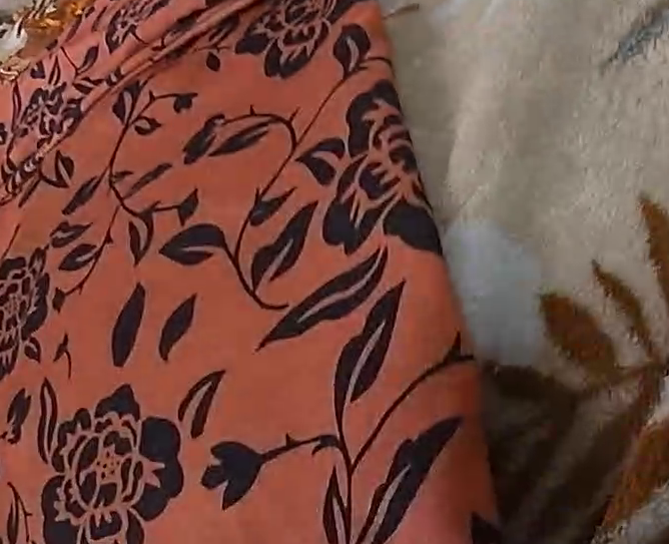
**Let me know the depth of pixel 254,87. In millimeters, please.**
Its depth is about 248 millimeters.

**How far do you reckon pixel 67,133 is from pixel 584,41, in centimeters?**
About 27.1 centimeters apart.

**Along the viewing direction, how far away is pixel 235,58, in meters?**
0.267 meters.

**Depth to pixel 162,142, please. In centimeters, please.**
About 26.9 centimeters from the camera.

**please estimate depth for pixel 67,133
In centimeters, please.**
About 32.1 centimeters from the camera.

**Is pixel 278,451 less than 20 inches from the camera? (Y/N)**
Y

